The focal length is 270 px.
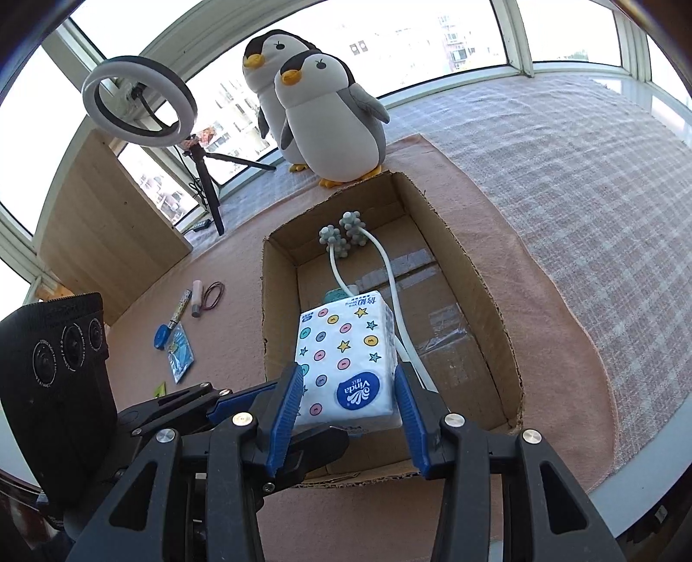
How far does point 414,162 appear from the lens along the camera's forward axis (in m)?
0.347

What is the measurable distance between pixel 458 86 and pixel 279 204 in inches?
19.99

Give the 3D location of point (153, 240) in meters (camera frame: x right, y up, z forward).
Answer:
(-0.462, 0.142, 0.501)

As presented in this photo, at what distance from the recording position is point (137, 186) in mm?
408

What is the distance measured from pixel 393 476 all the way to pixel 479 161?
37.3 centimetres

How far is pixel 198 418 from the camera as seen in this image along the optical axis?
4.86 inches

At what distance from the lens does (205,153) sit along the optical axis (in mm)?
422

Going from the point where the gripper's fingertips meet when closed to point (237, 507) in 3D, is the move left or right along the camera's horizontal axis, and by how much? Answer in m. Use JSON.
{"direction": "left", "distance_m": 0.026}

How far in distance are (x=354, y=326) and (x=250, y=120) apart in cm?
58.7

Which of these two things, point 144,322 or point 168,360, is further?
point 144,322

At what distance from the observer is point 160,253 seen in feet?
1.737

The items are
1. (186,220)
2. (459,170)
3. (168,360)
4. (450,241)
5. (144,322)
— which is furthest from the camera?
(186,220)

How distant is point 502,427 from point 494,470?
0.126 metres

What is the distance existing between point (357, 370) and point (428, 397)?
1.52 inches

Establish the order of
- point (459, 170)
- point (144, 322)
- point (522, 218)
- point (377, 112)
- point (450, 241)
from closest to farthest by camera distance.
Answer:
1. point (450, 241)
2. point (522, 218)
3. point (377, 112)
4. point (459, 170)
5. point (144, 322)

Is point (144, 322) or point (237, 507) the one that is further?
point (144, 322)

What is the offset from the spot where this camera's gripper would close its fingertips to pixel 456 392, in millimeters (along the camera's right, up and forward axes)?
(84, -35, 58)

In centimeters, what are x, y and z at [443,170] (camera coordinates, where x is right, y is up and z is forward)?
(13.1, 17.6, 31.5)

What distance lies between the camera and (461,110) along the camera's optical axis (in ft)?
1.250

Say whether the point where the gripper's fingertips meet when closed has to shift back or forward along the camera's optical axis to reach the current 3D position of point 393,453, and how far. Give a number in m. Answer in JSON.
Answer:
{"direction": "forward", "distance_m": 0.057}

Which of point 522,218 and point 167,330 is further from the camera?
point 167,330

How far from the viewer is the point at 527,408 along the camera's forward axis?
159 millimetres

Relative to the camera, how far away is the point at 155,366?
15.91 inches

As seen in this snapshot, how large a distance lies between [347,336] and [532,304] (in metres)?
0.174

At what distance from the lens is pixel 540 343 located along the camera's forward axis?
6.95 inches

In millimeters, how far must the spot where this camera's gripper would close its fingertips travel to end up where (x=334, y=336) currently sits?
21

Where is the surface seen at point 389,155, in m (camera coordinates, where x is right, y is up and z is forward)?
(0.068, 0.232, 0.381)
